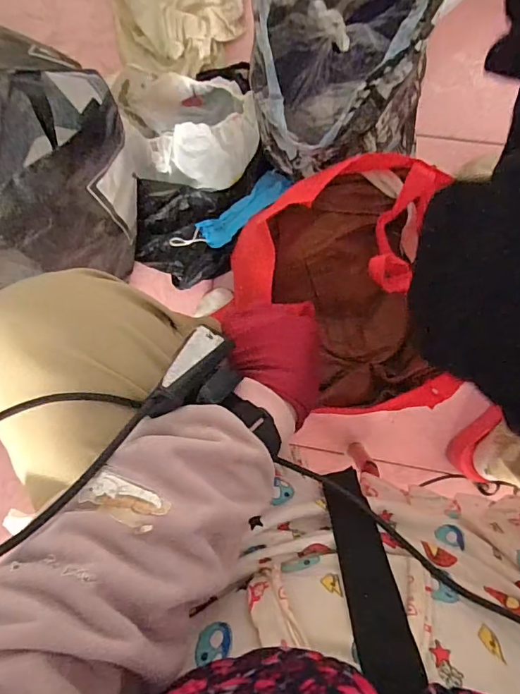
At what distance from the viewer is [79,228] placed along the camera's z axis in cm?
55.5

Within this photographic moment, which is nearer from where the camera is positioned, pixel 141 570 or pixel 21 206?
pixel 141 570

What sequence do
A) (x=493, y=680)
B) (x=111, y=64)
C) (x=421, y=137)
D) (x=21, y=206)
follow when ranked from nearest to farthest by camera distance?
(x=493, y=680) → (x=21, y=206) → (x=421, y=137) → (x=111, y=64)

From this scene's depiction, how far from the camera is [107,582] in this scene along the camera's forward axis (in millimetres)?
207

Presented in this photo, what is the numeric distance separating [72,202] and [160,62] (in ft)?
1.21

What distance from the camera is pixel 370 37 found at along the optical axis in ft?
1.63

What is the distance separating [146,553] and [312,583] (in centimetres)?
12.3

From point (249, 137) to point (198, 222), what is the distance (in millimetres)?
144

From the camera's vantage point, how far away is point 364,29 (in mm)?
497

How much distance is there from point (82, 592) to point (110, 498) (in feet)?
0.16

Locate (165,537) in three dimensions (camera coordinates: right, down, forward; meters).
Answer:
(-0.046, 0.092, 0.228)

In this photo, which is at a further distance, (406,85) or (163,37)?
(163,37)

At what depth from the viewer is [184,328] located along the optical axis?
21.87 inches

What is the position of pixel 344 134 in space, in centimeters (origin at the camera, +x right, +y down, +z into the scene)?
(7.7, -19.1, 42.2)

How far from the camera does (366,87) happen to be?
1.373 ft

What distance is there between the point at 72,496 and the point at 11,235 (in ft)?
1.21

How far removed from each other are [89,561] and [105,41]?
2.826 feet

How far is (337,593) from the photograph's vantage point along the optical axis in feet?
0.94

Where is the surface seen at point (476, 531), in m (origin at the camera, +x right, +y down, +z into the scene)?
(0.182, 0.155, 0.393)

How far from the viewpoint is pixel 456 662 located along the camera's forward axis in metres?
0.26

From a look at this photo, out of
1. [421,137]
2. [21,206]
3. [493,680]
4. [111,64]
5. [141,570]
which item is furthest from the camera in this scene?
[111,64]

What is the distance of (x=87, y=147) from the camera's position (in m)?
0.48

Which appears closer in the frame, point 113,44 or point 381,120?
point 381,120
